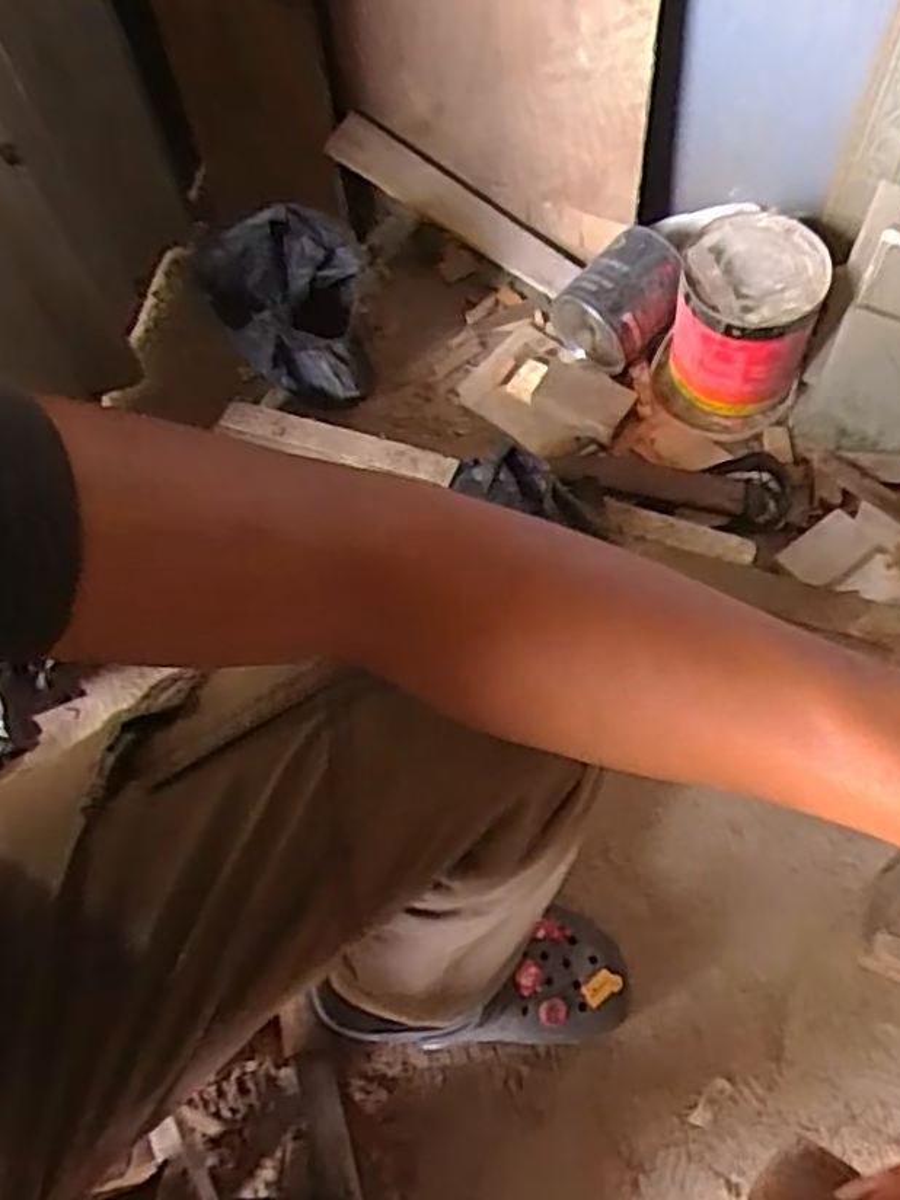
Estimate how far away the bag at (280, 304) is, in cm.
86.6
